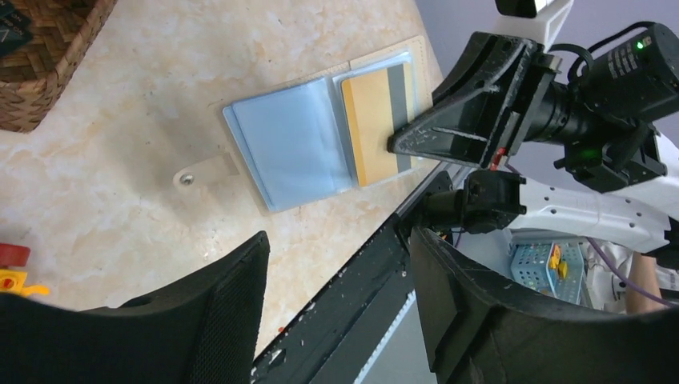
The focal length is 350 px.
Q1. What's the distance between the gripper's fingertips and the basket at x=38, y=68? A rough figure will do.
A1. approximately 268 millimeters

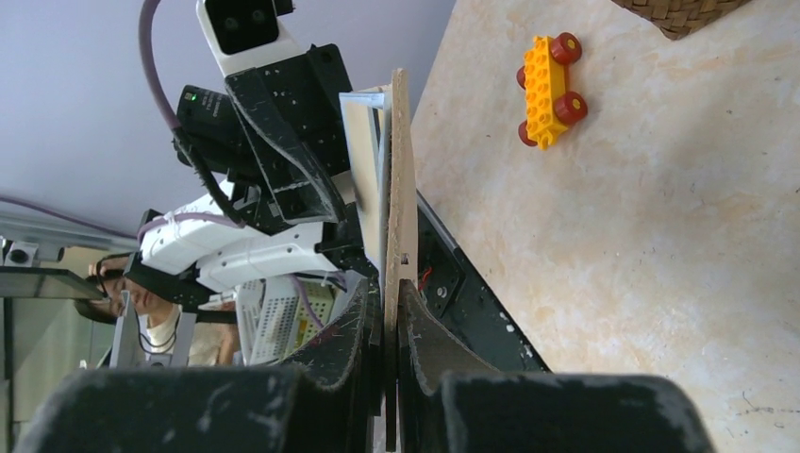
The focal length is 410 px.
Q2. What's the distance between the gripper's fingertips and the basket at x=684, y=23? A rough figure will do.
A2. approximately 281 millimeters

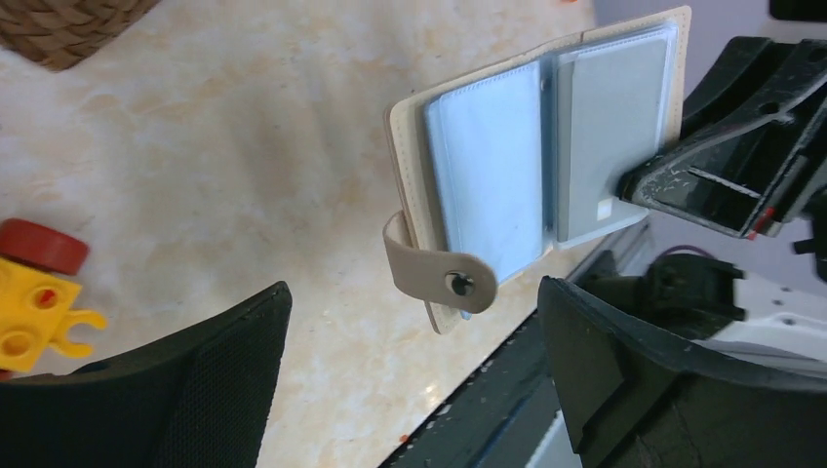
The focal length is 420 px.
Q3. What's the distance between the gripper's fingertips and the brown wicker tray at x=56, y=31? A rough figure will do.
A3. approximately 161 millimeters

